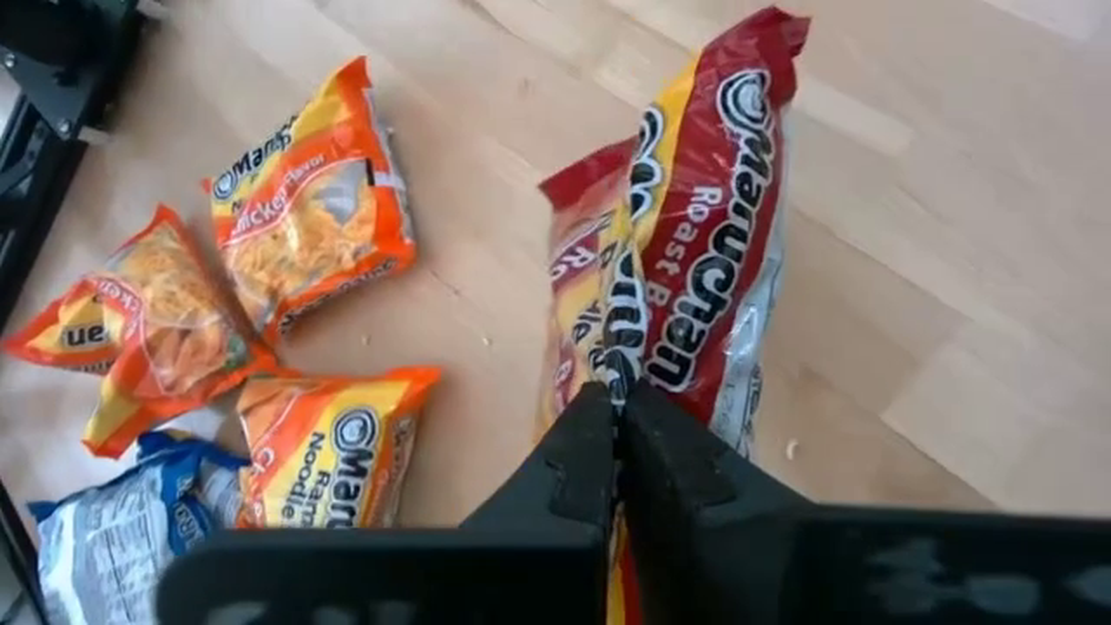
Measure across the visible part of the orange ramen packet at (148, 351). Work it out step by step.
Actual size ≈ 10.8 cm
Edge pixels: (85, 274), (195, 407)
Apparent size = √((195 - 85)² + (407 - 274)²) = 173 px
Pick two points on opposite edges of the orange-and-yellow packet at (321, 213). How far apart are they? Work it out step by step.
Actual size ≈ 9.5 cm
Edge pixels: (276, 134), (360, 282)
Apparent size = √((360 - 276)² + (282 - 134)²) = 170 px
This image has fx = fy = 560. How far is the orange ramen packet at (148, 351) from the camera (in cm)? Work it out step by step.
Depth = focal length · actual size / apparent size = 560 · 10.8 / 173 = 35.0 cm
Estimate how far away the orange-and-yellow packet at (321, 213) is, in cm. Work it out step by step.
Depth = focal length · actual size / apparent size = 560 · 9.5 / 170 = 31.3 cm
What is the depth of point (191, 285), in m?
0.33
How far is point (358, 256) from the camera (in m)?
0.28
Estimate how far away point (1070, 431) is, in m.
0.19
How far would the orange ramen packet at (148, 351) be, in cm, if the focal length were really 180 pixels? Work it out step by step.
Depth = focal length · actual size / apparent size = 180 · 10.8 / 173 = 11.2 cm
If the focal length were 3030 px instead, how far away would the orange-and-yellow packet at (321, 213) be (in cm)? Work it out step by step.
Depth = focal length · actual size / apparent size = 3030 · 9.5 / 170 = 169.3 cm
